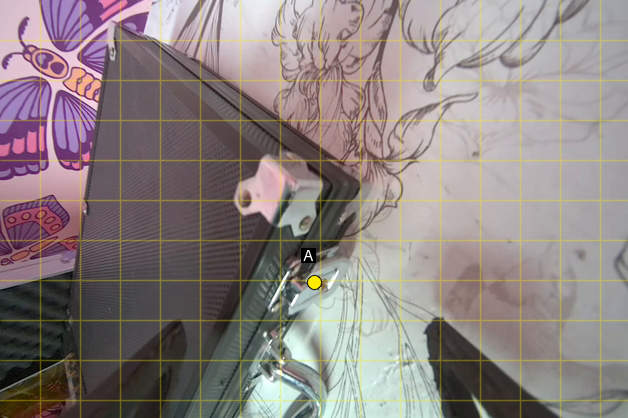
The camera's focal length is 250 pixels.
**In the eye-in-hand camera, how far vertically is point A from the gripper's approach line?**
Should be 0.006 metres up.

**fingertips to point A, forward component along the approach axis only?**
0.019 metres forward.

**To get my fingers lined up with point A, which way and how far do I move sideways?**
0.004 metres right or so.

